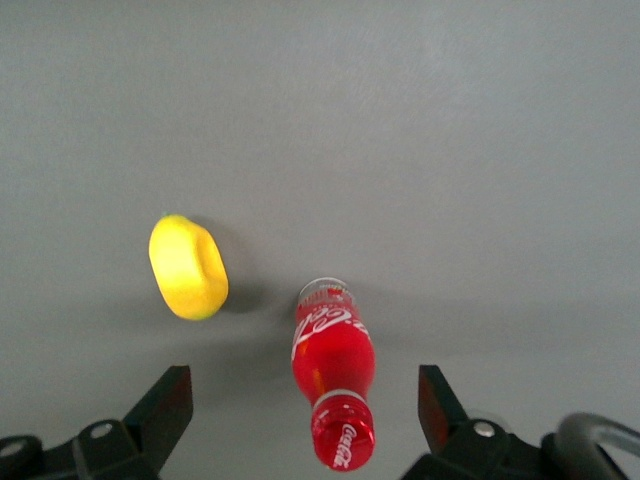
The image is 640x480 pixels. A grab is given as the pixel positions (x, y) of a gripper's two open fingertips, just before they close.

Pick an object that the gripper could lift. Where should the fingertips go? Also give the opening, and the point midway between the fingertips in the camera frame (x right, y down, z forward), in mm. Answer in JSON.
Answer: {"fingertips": [[161, 214], [220, 313]], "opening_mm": 90, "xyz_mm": [-104, 19, 301]}

